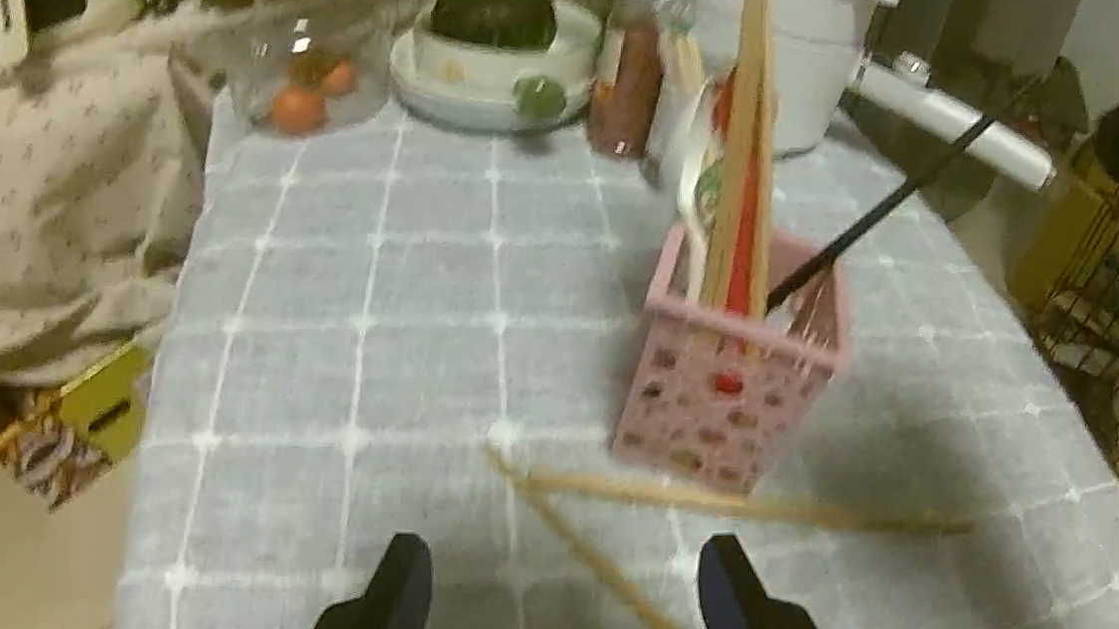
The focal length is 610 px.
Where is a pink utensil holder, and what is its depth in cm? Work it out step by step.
Position in the image: (719, 397)
Endpoints: (645, 342), (821, 390)
Size in the image = sqrt((821 - 645)^2 + (390 - 342)^2) = 182 px
Real size: about 6.7 cm
Depth = focal length * real size / size in the image = 610 * 6.7 / 182 = 22.5 cm
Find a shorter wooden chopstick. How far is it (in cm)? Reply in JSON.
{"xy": [625, 492], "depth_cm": 26.2}
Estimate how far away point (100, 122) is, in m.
0.35
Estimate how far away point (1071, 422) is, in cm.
32.9
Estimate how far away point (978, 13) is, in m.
0.48
